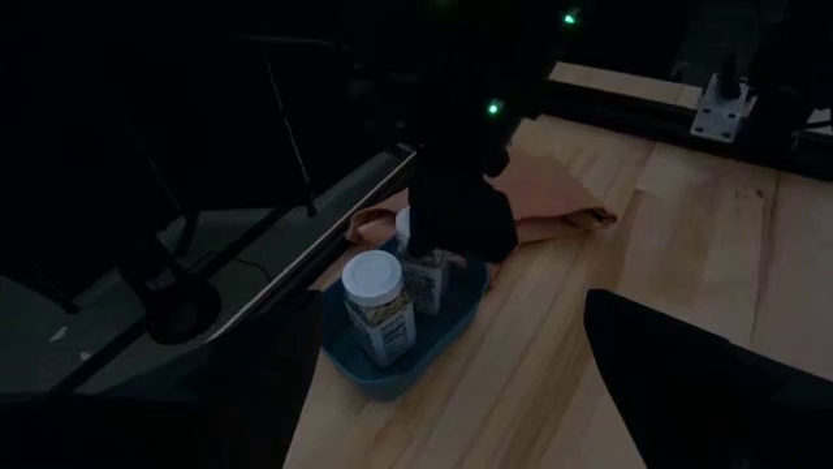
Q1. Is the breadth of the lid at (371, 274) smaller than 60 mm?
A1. Yes

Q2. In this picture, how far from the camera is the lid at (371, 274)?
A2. 312 mm

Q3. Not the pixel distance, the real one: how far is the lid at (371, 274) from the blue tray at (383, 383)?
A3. 87 mm

